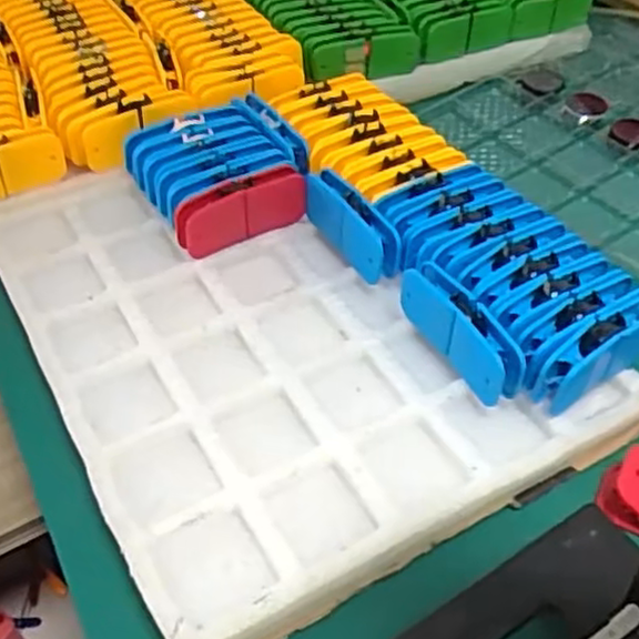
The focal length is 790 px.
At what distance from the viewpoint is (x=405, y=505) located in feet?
1.55

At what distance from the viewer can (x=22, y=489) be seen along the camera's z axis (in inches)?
24.48

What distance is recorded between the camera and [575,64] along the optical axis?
87.9 cm

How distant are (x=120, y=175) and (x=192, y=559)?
14.73 inches

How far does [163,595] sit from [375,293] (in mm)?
284

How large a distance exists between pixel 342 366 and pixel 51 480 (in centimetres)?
20.8

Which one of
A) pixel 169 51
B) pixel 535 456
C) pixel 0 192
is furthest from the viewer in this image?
pixel 169 51

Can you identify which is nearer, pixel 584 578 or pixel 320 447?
pixel 584 578

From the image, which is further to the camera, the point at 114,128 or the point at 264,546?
the point at 114,128

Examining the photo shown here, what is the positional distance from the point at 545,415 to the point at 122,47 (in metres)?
0.54

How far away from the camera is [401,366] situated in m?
0.55

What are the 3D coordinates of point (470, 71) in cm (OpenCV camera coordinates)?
(16.6, -27.1, 85.8)

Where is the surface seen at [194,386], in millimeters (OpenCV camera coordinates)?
(-86, 46, 539)

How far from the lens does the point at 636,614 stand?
37.1cm

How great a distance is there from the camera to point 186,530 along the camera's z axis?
458 mm

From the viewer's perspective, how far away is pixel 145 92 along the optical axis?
706 millimetres

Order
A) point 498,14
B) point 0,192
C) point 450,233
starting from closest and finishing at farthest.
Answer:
point 450,233
point 0,192
point 498,14

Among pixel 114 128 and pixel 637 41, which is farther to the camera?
pixel 637 41

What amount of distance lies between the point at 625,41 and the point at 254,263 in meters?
0.57

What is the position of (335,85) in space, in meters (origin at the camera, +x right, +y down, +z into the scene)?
(0.015, -0.218, 0.729)

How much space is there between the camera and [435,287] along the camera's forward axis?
1.786 feet

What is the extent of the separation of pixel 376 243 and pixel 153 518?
0.840 ft

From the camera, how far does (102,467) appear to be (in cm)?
48.5
